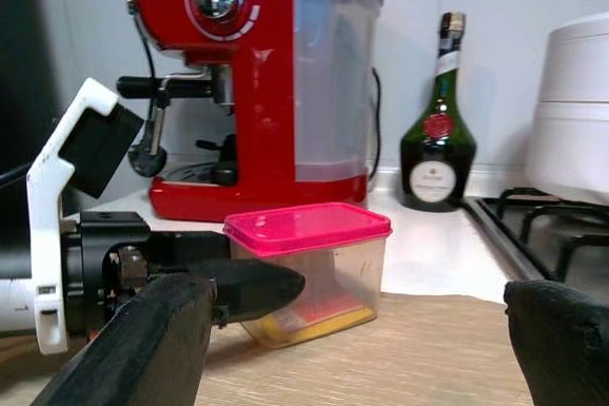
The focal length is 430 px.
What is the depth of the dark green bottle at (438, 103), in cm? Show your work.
Real span: about 22.9 cm
Endpoints: (436, 211), (441, 27)
Span in pixels = sqrt((441 - 436)^2 + (211 - 27)^2) = 184 px
Distance = focal length * real span / span in pixels = 430 * 22.9 / 184 = 53.5 cm
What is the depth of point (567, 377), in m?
0.075
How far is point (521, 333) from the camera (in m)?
0.094
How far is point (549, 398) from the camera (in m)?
0.083
